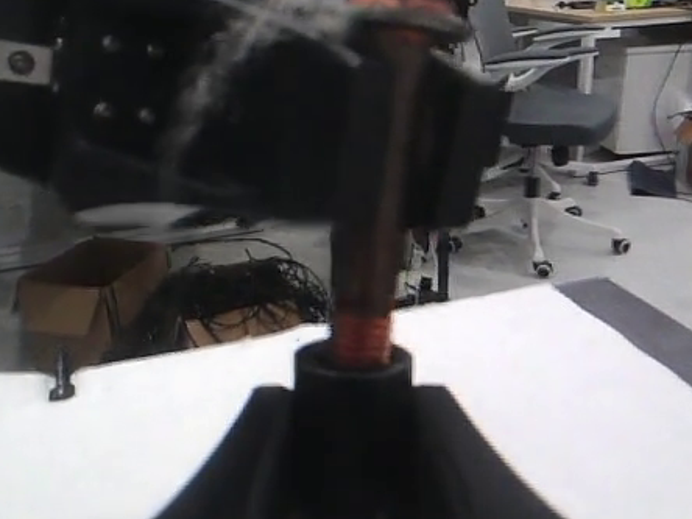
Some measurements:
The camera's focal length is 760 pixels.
Q: the depth at the black cylindrical sleeve @ (353,471)? (in meters) Leave out the unit.
A: 0.11
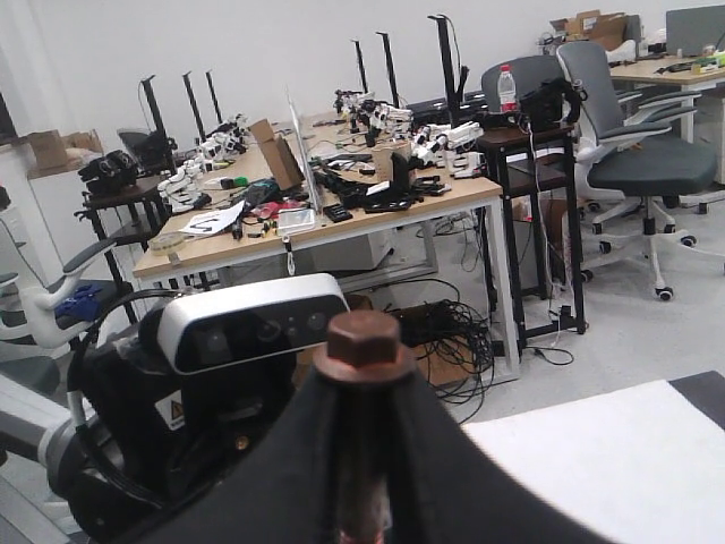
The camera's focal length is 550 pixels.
Q: the depth at the bottle @ (508,88)? (in meters) Leave out the unit.
A: 2.18
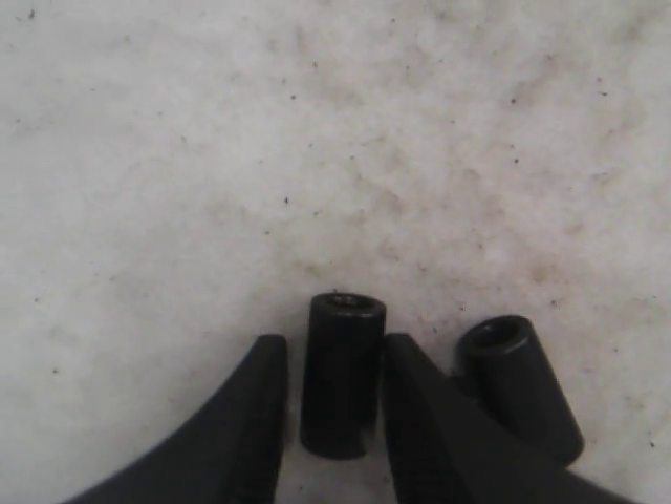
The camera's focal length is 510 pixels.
Q: the depth at the black sleeve @ (341,399)? (in meters) Leave out the unit.
A: 0.11
